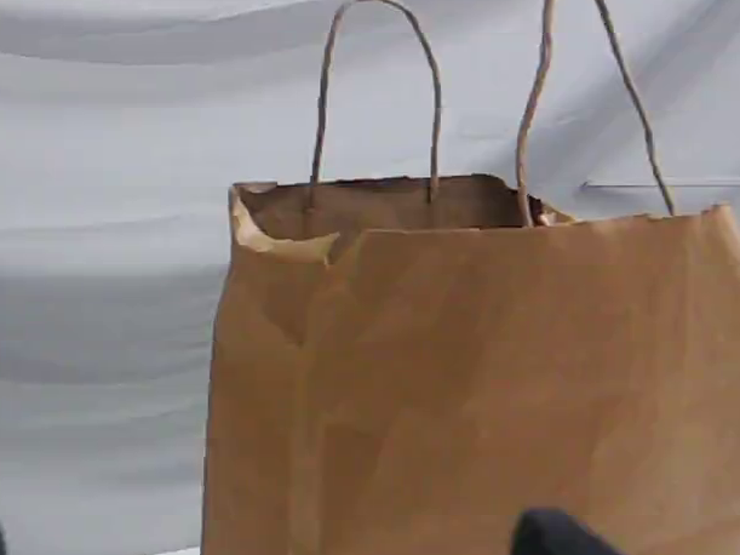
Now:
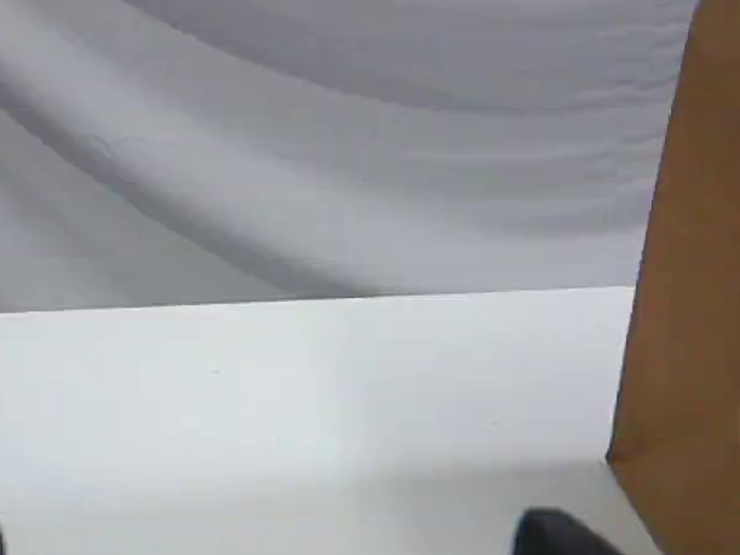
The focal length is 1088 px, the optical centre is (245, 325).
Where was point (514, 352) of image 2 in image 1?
out of view
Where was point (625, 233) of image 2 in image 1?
hidden
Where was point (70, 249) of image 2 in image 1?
out of view
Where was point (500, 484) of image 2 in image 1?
out of view
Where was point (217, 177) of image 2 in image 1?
out of view
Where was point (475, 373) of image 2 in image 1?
out of view
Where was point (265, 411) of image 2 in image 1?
out of view
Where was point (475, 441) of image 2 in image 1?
out of view
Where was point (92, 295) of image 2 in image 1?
out of view
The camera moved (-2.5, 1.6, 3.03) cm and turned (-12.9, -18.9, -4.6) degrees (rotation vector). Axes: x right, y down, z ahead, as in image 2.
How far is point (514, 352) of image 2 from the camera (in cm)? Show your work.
Match in image 1: out of view, so can't triangulate
Depth by eye ~ 63.7 cm
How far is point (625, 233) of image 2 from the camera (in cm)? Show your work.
Match in image 1: hidden, so can't triangulate
Depth by eye ~ 130.7 cm
